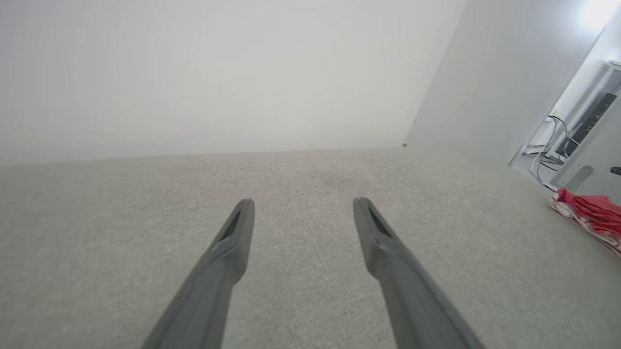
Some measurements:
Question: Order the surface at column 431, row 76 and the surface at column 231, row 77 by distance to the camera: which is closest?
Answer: the surface at column 231, row 77

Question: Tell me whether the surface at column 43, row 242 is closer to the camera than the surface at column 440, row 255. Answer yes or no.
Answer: yes

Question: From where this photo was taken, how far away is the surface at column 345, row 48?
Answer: around 20.3 in

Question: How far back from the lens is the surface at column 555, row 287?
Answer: around 9.9 in

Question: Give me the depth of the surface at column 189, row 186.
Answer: around 10.6 in

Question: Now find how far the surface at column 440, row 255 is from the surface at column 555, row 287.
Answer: around 5.0 in

